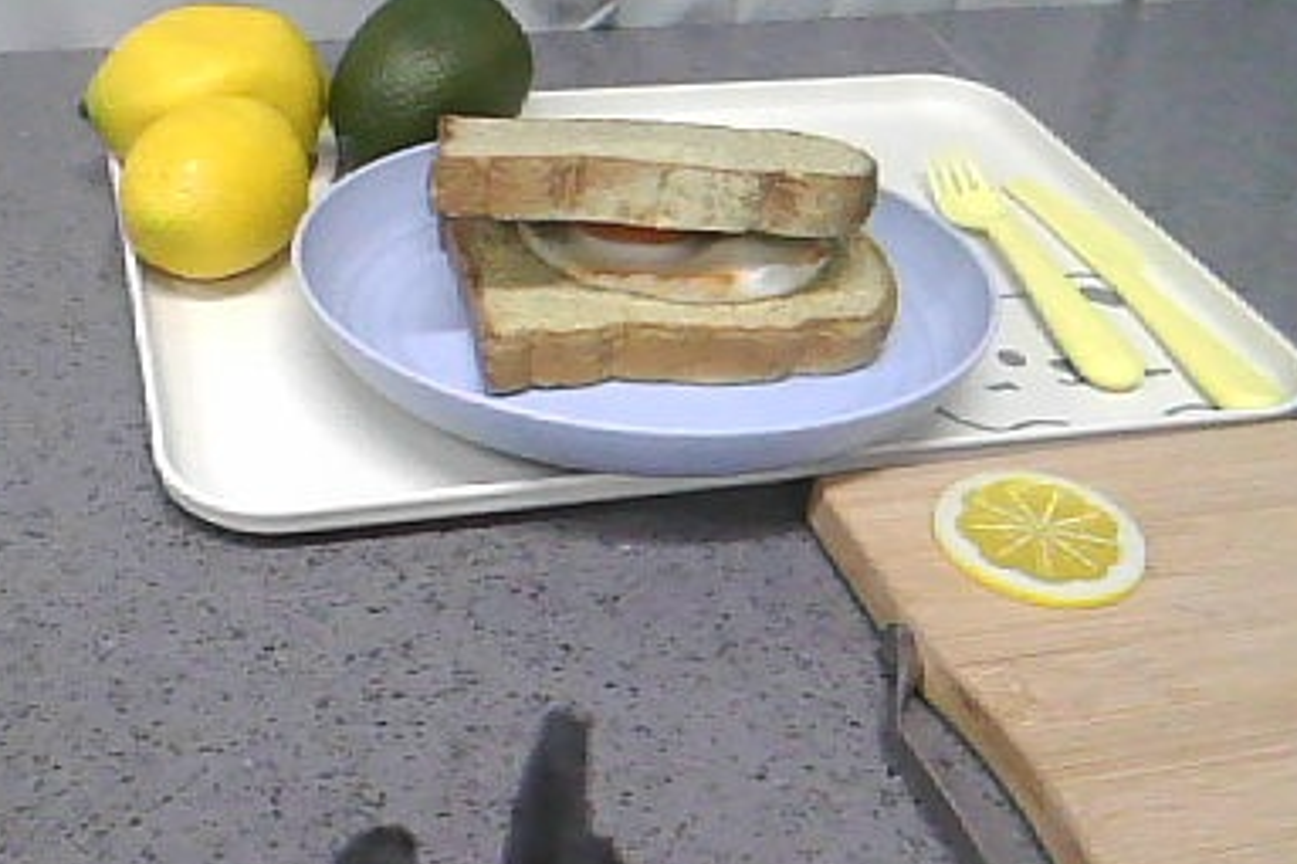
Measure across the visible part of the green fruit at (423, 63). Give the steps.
Physical size ~ 7.6 cm
Endpoints: (331, 94), (524, 30)
Size in the image = sqrt((524 - 331)**2 + (94 - 30)**2) = 203 px
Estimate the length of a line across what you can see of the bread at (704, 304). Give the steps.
Physical size ~ 13.8 cm
Endpoints: (465, 304), (895, 304)
Size in the image = 895 - 465 = 430 px
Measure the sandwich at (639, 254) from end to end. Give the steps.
Physical size ~ 14.7 cm
Endpoints: (448, 254), (885, 254)
Size in the image = 885 - 448 = 437 px
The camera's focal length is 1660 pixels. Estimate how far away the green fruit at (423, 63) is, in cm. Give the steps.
Depth = focal length * physical size / size in the image = 1660 * 7.6 / 203 = 62.1 cm
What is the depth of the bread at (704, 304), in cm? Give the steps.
Depth = focal length * physical size / size in the image = 1660 * 13.8 / 430 = 53.3 cm
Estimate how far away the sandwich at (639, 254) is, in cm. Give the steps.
Depth = focal length * physical size / size in the image = 1660 * 14.7 / 437 = 55.8 cm
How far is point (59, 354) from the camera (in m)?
0.540
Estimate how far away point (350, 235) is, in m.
0.562
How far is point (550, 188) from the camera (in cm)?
49.8
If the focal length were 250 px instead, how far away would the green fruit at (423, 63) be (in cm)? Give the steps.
Depth = focal length * physical size / size in the image = 250 * 7.6 / 203 = 9.4 cm
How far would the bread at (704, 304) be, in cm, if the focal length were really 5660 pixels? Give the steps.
Depth = focal length * physical size / size in the image = 5660 * 13.8 / 430 = 181.6 cm
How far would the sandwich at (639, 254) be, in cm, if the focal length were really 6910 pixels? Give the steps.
Depth = focal length * physical size / size in the image = 6910 * 14.7 / 437 = 232.4 cm
